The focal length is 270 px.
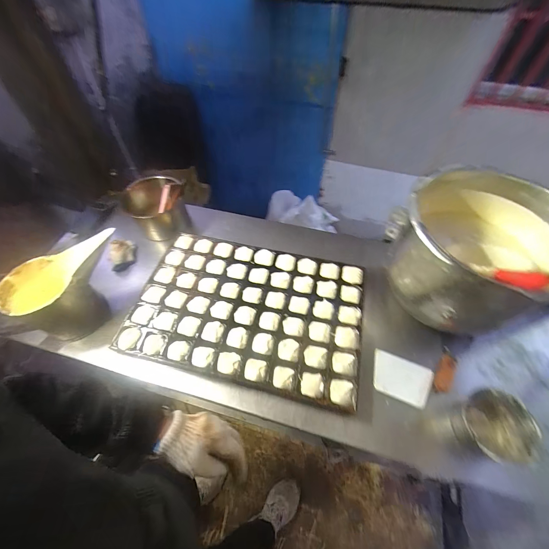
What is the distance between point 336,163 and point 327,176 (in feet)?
0.542

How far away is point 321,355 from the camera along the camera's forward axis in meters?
0.631

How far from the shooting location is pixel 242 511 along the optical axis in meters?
1.021

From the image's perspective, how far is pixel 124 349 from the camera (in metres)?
0.635

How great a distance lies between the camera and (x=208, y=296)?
2.376 feet

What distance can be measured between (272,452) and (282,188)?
2.008 meters

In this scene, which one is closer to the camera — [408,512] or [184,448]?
[184,448]

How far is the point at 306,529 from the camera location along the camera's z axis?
1.038 m

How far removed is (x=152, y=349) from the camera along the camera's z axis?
634 mm

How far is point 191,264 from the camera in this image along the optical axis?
77.4cm

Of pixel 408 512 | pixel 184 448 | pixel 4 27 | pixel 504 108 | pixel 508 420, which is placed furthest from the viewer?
pixel 504 108

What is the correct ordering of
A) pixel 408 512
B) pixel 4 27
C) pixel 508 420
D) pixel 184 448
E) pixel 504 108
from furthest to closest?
pixel 504 108 → pixel 408 512 → pixel 4 27 → pixel 508 420 → pixel 184 448

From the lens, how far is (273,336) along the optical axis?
2.171 feet

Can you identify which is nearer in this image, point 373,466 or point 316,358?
point 316,358

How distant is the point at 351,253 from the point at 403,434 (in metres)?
0.566

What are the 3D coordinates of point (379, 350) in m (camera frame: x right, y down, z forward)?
(0.259, 0.189, 0.666)

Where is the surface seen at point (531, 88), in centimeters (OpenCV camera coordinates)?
(165.2, -119.6, 173.0)

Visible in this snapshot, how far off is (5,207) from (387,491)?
2.534 metres

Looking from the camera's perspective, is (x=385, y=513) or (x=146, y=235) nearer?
(x=146, y=235)

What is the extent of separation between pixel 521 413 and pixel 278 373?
19.24 inches

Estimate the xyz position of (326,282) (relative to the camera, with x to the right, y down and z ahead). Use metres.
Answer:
(0.144, 0.021, 0.750)

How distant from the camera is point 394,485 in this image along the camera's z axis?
1119mm

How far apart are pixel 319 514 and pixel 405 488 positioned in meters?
0.366
